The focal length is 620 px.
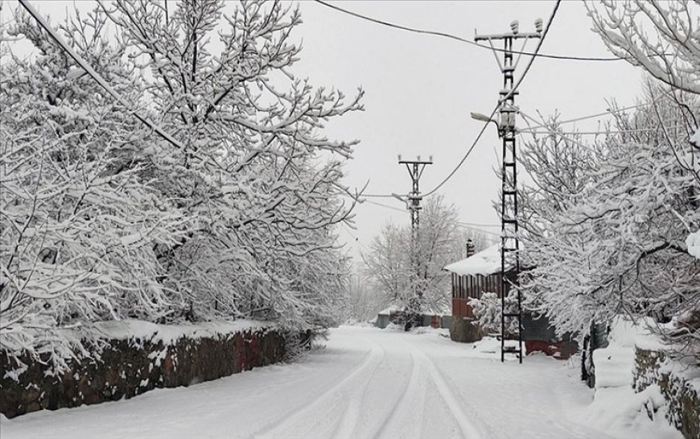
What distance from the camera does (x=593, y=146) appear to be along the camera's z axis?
1822cm

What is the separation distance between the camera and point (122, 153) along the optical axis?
12703mm

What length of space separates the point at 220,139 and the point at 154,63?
216cm

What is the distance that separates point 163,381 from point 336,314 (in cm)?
1393

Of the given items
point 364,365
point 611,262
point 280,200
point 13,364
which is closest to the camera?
point 13,364

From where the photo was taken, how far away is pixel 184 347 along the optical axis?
1230 cm

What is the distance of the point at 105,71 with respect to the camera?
14180mm

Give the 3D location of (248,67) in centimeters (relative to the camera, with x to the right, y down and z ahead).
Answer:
(-231, -345, 1416)

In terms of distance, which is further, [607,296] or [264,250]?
[264,250]

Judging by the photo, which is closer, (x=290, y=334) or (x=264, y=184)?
(x=264, y=184)

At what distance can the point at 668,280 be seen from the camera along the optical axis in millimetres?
9008

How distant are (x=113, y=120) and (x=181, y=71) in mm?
1872

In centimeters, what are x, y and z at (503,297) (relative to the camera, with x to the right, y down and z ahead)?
(511, 260, 2080)

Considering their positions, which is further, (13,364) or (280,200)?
(280,200)

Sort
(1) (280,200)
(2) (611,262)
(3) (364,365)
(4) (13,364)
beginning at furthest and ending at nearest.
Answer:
(3) (364,365) → (1) (280,200) → (2) (611,262) → (4) (13,364)

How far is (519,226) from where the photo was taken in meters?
20.2

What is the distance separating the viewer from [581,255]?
10.4 metres

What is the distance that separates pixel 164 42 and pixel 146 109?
1753mm

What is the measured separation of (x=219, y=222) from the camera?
1282 cm

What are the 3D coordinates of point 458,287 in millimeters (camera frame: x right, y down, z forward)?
(6749, 4265, 38938)

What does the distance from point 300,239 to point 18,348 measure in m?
9.29

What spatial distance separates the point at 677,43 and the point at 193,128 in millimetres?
9529

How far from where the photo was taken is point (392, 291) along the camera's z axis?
175ft
